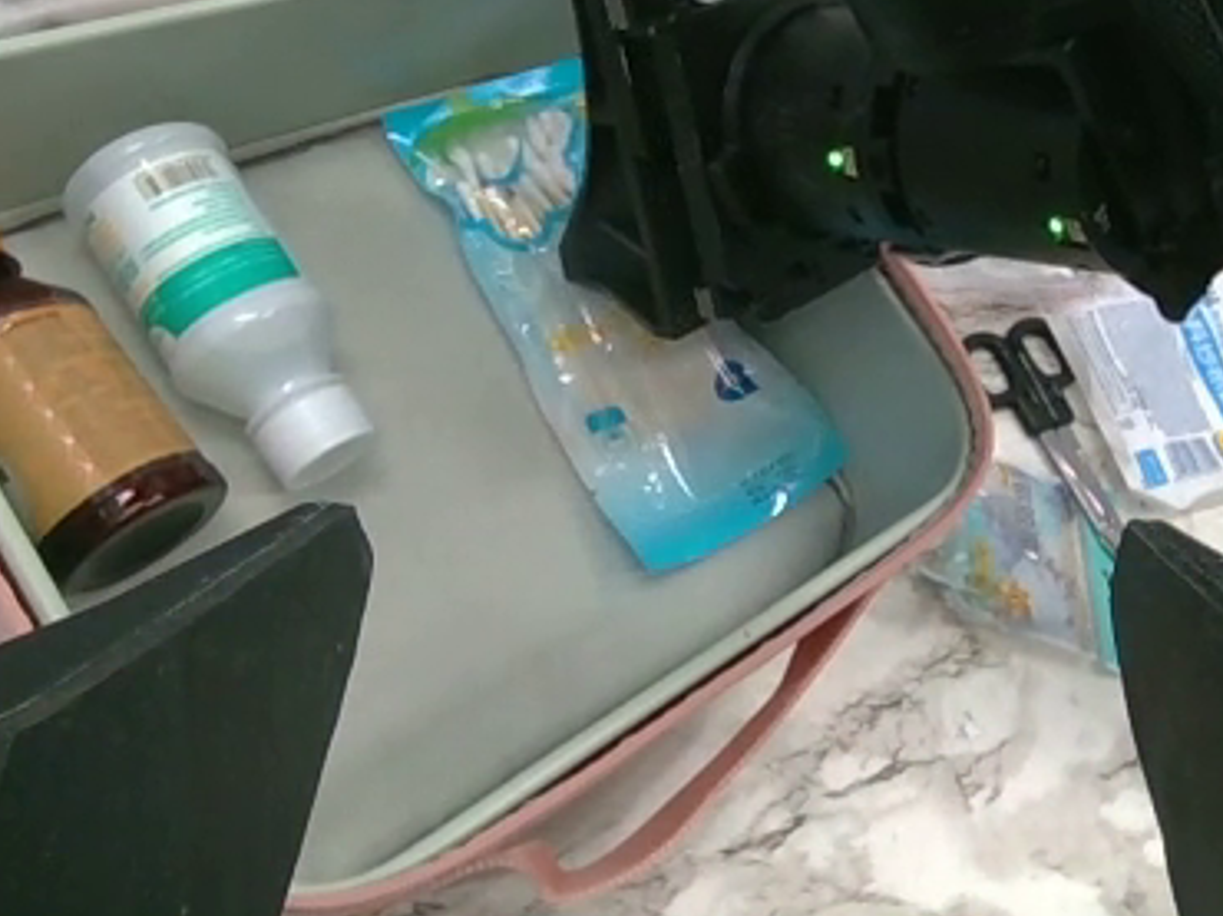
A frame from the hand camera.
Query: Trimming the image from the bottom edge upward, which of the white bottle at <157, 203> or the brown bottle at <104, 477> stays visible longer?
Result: the white bottle
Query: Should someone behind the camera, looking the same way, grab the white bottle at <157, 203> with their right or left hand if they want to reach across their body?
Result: right
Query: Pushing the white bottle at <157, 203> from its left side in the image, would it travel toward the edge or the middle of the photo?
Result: the middle
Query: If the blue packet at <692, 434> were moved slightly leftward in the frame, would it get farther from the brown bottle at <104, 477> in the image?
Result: no
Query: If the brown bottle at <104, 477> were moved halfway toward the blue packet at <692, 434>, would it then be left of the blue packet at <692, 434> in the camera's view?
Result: yes
